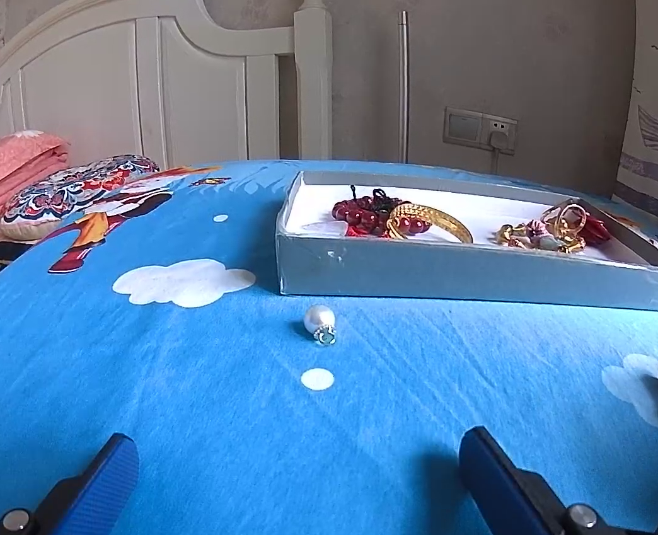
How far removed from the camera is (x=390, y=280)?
0.647 feet

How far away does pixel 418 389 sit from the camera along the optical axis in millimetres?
141

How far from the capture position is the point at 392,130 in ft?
2.906

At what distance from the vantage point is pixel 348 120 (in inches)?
35.36

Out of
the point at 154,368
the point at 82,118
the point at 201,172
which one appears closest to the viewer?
the point at 154,368

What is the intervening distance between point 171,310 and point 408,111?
29.27 inches

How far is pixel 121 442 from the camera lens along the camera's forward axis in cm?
9.1

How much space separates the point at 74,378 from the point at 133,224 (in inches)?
8.53

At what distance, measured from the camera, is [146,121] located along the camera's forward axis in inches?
37.00

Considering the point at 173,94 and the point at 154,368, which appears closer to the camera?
the point at 154,368

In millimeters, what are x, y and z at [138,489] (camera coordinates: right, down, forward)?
(-58, 66, 94)

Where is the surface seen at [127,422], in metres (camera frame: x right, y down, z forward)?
(-0.073, 0.054, 0.119)

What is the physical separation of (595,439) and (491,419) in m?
0.046

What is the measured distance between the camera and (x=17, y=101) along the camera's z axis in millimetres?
973

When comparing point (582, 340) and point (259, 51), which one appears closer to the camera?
point (582, 340)

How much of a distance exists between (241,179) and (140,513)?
1.336 ft

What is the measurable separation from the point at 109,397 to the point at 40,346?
0.225 ft

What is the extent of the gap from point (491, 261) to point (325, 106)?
0.749m

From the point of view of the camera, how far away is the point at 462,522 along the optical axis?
89 mm

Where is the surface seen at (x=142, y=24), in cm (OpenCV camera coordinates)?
(-47.9, -69.0, 82.3)

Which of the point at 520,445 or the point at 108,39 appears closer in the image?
the point at 520,445

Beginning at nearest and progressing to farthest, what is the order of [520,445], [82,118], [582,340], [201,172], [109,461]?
[109,461] < [520,445] < [582,340] < [201,172] < [82,118]

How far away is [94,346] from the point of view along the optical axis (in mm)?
159
